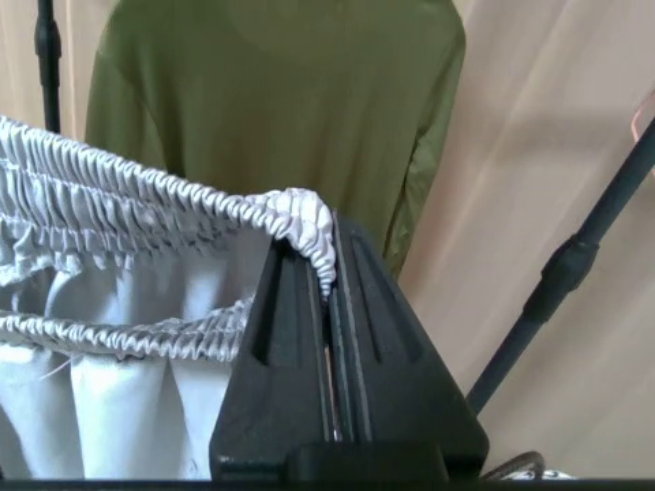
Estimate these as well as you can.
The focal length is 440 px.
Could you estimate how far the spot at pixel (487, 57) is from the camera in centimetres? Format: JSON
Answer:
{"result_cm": 58.8}
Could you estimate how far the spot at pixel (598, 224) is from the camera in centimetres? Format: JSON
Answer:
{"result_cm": 38.6}
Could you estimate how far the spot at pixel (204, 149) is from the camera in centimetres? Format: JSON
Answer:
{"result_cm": 49.5}
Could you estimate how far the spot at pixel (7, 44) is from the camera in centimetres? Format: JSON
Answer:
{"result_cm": 76.4}
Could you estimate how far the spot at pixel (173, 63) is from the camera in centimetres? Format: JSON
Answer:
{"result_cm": 41.6}
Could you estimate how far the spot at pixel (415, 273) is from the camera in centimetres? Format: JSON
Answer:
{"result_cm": 79.4}
